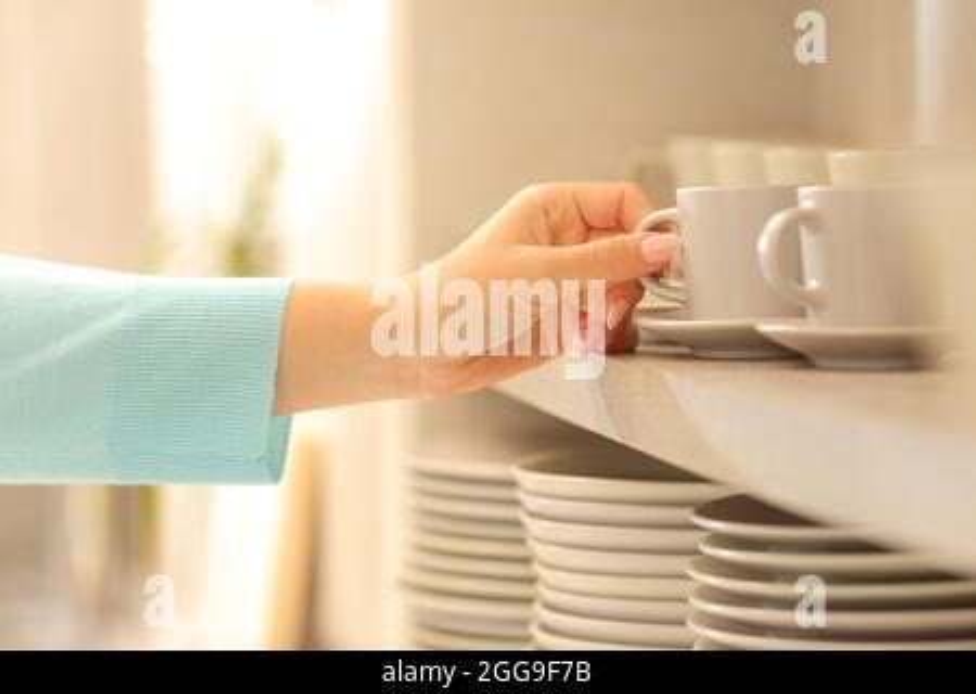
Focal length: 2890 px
### Check whether the stack of white plates at (x=610, y=549) lies at a greater depth than the white plate at (x=818, y=560).
[A] No
[B] Yes
[B] Yes

### i need the depth for the white coffee cup at (x=853, y=256)
[A] 362 centimeters
[B] 754 centimeters
[C] 83 centimeters
[D] 174 centimeters
[D] 174 centimeters

### What's the depth to the blurred saucer at (x=857, y=345)?
[A] 356 centimeters
[B] 170 centimeters
[C] 748 centimeters
[D] 81 centimeters
[B] 170 centimeters

### Distance of the spot at (x=617, y=35) from the lens?
[A] 143 centimeters
[B] 586 centimeters
[C] 289 centimeters
[C] 289 centimeters

### What distance is the spot at (x=777, y=87) from the camera at?
[A] 292 centimeters
[B] 526 centimeters
[A] 292 centimeters

### Depth estimate for the spot at (x=794, y=549), please.
[A] 882 centimeters
[B] 408 centimeters
[C] 189 centimeters
[D] 1906 centimeters
[C] 189 centimeters

